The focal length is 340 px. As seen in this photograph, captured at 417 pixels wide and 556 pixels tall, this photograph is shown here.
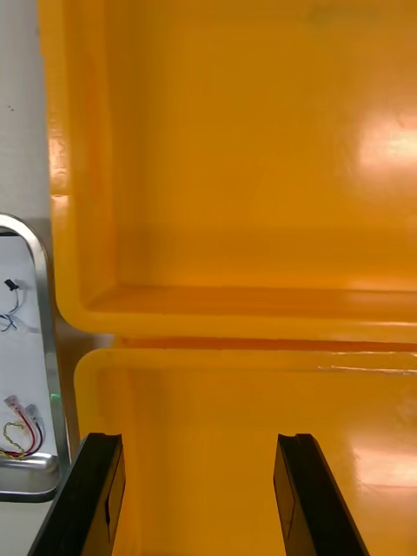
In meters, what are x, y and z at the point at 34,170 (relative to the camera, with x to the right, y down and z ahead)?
(-0.139, -0.089, 0.284)

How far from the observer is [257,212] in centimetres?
27.3

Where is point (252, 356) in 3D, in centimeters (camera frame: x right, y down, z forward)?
(3.4, 5.2, 22.7)

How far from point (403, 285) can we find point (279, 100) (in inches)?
6.90

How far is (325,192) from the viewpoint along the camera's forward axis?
0.871 ft

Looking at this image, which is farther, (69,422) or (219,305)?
(69,422)

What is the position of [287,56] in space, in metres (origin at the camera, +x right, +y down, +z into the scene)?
(0.064, -0.163, 0.250)

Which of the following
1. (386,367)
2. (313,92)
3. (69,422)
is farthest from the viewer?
(69,422)

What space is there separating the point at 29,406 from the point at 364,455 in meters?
0.312

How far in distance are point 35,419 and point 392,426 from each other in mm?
326

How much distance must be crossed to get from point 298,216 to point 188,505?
28.9 cm

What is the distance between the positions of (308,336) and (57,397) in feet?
0.690

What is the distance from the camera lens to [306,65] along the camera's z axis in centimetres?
25.0

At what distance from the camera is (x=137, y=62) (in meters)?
0.259

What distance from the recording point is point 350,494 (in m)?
0.313

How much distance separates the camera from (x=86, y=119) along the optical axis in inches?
9.38

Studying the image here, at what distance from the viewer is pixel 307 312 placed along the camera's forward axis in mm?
234

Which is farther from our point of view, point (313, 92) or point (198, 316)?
point (313, 92)

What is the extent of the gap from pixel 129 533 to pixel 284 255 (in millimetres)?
294

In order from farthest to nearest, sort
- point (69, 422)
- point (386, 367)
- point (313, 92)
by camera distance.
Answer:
1. point (69, 422)
2. point (313, 92)
3. point (386, 367)

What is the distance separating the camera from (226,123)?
0.262 metres

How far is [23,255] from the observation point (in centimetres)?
29.0
